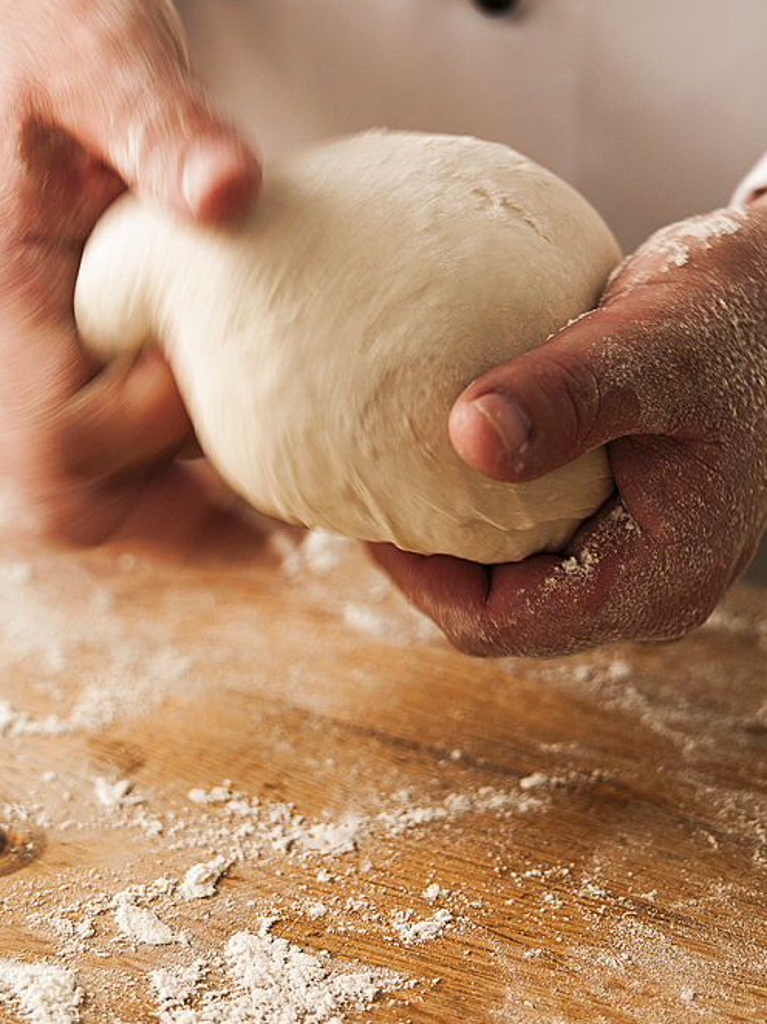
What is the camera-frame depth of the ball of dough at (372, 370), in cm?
54.4
